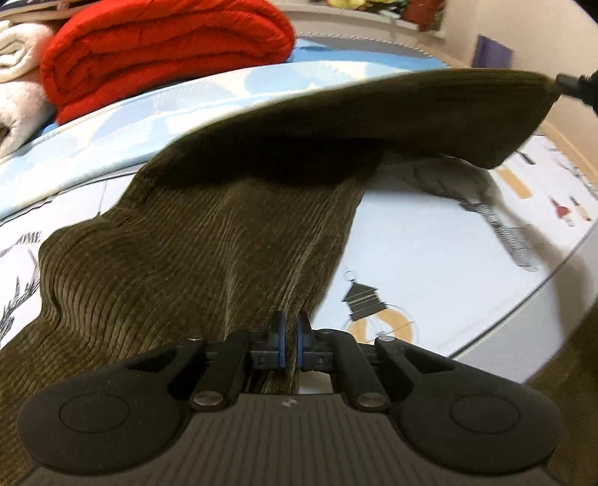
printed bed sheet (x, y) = (x=430, y=261)
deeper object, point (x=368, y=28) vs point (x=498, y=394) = point (x=368, y=28)
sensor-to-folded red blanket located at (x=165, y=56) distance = 16.2in
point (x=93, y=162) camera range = 12.2in
